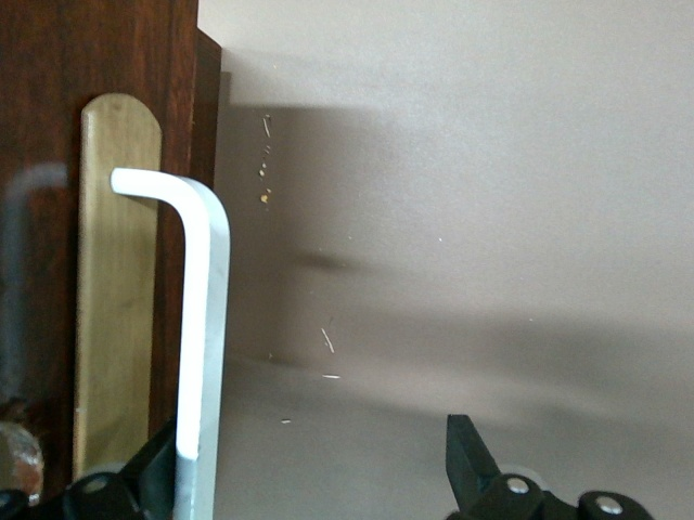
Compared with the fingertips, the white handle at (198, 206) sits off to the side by 3.1 centimetres left.
